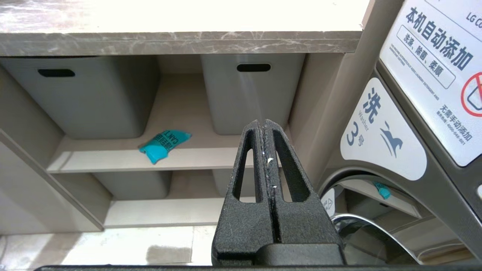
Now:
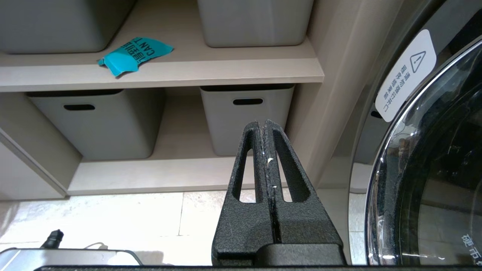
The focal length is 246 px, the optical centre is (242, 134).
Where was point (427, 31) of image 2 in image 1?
[333, 189]
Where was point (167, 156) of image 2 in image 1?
[180, 195]
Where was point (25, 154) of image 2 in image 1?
[79, 205]
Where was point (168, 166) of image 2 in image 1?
[181, 204]
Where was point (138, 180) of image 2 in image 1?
[158, 216]
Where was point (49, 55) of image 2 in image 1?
[103, 141]
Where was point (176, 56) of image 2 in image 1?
[193, 142]
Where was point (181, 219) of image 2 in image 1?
[192, 248]
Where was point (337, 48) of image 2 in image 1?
[302, 152]
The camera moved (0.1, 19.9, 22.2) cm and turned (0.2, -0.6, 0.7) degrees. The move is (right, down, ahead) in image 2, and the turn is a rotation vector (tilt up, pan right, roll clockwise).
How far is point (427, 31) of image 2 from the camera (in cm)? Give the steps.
In image 1: (333, 189)
Lens distortion: small
Without the rotation = (333, 189) rotated by (-0.2, 0.6, -0.7) degrees = (337, 189)
Shift in y = 189 − 31 = 158 px
Pixels from centre = 189 − 134 = 55 px
Depth = (focal length × move down − pixels from centre × move ahead) / shift = (246 × 19.9 − 55 × 22.2) / 158 = (4895.4 − 1221) / 158 = 3674.4 / 158 = 23.3 cm
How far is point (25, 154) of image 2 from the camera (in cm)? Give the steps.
In image 1: (79, 205)
Lens distortion: small
Without the rotation = (79, 205) rotated by (-0.2, 0.6, -0.7) degrees = (83, 207)
Shift in x = 83 − 25 = 58 px
Pixels from centre = 83 − 242 = -159 px
Depth = (focal length × move right − pixels from centre × move ahead) / shift = (246 × 0.1 − (-159) × 22.2) / 58 = (24.6 − (-3529.8)) / 58 = 3554.4 / 58 = 61.3 cm
